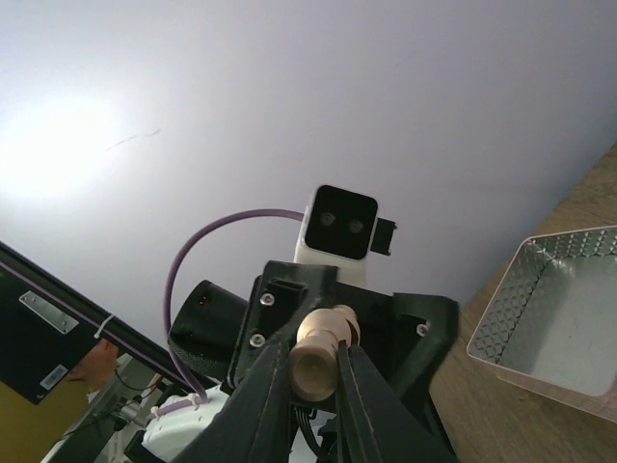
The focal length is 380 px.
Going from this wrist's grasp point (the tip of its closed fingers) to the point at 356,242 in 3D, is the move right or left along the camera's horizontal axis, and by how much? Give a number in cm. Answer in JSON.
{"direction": "right", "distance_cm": 2.8}

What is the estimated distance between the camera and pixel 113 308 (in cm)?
69.3

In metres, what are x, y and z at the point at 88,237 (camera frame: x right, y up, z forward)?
(-0.386, -0.011, 0.660)

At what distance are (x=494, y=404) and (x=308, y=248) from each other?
341mm

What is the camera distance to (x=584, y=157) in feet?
1.948

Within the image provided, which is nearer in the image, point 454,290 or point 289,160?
point 289,160

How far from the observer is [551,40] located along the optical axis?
0.560 metres

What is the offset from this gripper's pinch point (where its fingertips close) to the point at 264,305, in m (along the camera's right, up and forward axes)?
(-0.024, -0.005, 0.107)

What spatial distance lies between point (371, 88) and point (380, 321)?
1.525 ft

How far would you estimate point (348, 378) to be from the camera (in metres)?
0.072

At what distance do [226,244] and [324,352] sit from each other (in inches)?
23.38

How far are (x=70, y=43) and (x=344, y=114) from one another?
43.9cm

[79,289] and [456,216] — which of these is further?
[79,289]

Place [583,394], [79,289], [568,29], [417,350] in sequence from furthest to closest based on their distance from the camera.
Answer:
1. [79,289]
2. [568,29]
3. [583,394]
4. [417,350]

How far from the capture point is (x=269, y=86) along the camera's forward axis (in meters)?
0.584

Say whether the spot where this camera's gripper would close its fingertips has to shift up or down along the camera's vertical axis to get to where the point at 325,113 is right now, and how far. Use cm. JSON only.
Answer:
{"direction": "up", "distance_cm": 22.0}

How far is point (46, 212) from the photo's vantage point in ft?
2.140

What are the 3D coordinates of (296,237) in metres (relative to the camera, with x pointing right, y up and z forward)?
(-0.018, -0.011, 0.653)

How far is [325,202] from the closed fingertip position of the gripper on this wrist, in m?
0.143

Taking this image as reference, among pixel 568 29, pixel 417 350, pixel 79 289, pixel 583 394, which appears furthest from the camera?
pixel 79 289

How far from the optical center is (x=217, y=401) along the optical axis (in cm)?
36.4

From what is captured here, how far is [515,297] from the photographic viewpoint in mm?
464

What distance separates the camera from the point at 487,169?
1.983ft

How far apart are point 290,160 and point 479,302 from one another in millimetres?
365

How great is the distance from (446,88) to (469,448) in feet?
1.617

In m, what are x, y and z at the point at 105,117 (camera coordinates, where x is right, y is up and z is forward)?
(-0.328, 0.186, 0.608)

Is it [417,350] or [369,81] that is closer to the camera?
[417,350]
